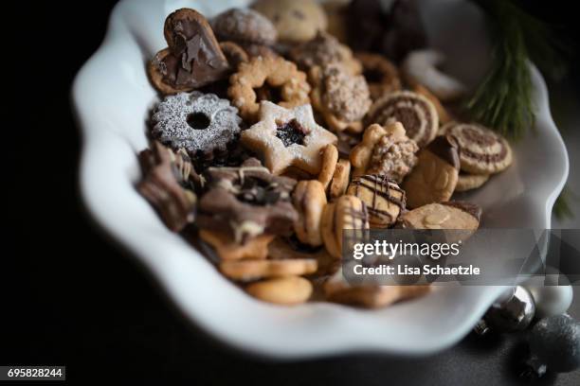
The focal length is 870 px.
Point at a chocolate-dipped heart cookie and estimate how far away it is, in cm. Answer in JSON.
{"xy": [188, 55], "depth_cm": 47.6}
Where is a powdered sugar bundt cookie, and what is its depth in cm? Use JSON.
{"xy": [195, 123], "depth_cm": 47.8}
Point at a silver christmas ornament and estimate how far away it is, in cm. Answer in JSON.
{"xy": [509, 312], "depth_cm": 45.3}
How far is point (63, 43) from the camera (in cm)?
59.8
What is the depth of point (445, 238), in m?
0.443
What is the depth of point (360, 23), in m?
0.558
